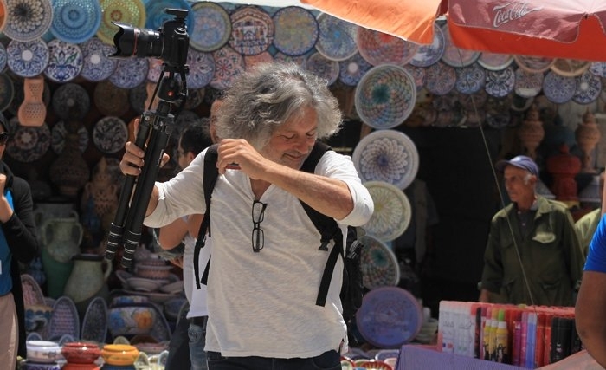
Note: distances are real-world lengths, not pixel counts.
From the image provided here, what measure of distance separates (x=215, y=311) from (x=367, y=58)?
24.7 ft

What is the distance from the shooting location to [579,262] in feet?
40.3

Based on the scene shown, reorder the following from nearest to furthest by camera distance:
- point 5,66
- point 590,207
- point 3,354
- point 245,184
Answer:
point 245,184 → point 3,354 → point 5,66 → point 590,207

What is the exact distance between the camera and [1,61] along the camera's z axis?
1269 cm

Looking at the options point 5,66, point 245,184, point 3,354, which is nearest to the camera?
point 245,184

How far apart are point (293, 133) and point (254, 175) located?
1.69ft

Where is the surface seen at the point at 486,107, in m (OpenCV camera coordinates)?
(1.36, -0.57, 15.45)

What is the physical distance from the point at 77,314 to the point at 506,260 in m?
3.07

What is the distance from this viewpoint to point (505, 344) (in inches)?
345

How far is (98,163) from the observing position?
49.3 ft

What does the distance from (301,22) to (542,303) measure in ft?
7.93

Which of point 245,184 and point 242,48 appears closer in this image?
point 245,184

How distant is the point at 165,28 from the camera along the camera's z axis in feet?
18.4

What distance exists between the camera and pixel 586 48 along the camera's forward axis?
1088 cm

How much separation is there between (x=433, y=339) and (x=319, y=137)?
8041 mm

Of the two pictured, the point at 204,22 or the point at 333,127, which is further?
the point at 204,22

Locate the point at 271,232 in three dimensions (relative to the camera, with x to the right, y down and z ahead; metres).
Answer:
(-0.09, 0.13, 5.82)

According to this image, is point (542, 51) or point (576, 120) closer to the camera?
point (542, 51)

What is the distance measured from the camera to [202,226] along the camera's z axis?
614cm

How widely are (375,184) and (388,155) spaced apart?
260 mm

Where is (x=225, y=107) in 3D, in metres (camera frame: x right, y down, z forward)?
(-0.23, -0.23, 6.18)

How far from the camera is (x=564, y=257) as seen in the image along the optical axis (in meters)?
12.4

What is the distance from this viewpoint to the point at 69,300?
13.9 metres
